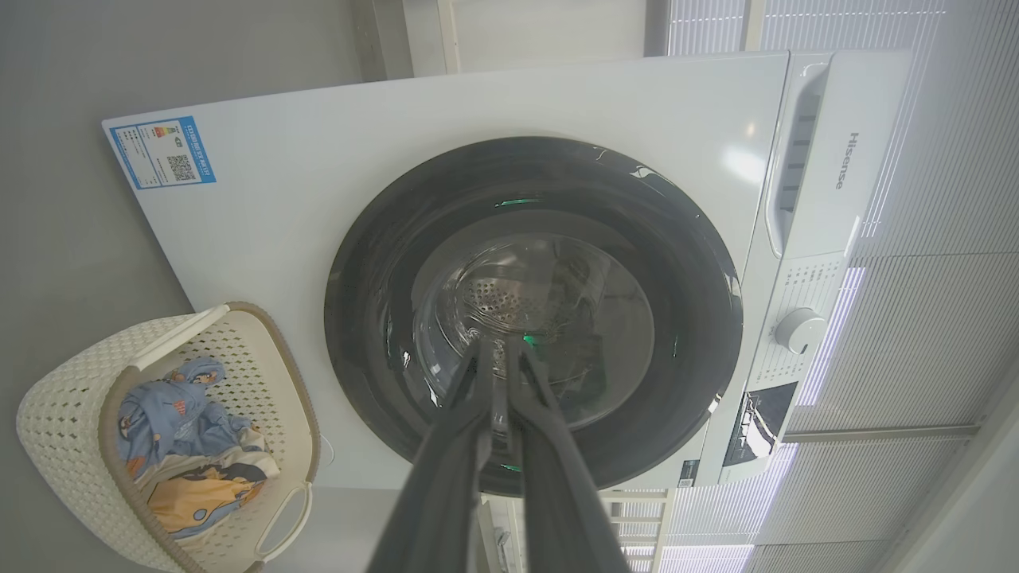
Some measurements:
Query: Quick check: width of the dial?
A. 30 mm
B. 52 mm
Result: B
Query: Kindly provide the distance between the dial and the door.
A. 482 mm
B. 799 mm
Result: A
